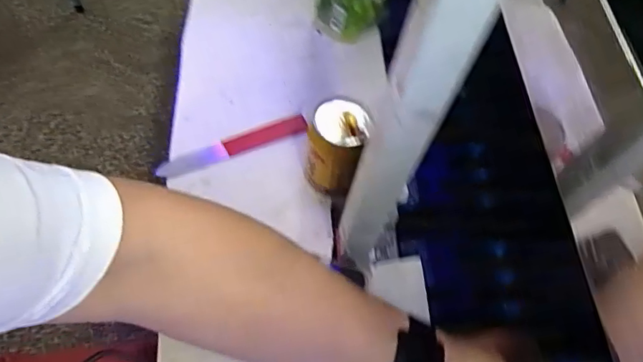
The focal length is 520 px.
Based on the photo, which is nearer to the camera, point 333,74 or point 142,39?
point 333,74

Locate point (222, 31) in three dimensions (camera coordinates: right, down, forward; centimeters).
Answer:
(-12.4, -18.7, 64.8)

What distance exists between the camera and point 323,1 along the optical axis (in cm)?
62.8

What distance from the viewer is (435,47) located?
268mm

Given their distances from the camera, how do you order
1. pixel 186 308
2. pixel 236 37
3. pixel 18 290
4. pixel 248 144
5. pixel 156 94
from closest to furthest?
pixel 18 290, pixel 186 308, pixel 248 144, pixel 236 37, pixel 156 94

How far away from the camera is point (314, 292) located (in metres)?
0.343

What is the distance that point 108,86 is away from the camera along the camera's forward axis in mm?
1487

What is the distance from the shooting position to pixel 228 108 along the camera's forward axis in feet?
1.964

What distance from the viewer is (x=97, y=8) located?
1.653 metres

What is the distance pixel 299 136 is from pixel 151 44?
45.53 inches

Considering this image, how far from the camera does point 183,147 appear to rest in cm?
56.2

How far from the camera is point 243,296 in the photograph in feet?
1.103

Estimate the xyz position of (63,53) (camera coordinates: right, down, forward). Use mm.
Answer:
(-759, -376, 1526)

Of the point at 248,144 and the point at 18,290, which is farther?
the point at 248,144

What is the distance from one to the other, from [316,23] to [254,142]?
0.629ft

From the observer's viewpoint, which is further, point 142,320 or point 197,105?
point 197,105

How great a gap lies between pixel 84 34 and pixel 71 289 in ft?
4.778

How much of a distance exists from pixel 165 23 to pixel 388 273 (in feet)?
4.432

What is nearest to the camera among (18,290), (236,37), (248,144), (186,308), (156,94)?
(18,290)

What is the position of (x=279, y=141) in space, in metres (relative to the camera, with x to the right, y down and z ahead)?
(-0.046, -0.044, 0.573)

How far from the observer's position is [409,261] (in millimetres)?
513

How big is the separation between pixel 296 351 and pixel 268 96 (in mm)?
342

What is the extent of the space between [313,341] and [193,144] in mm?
289
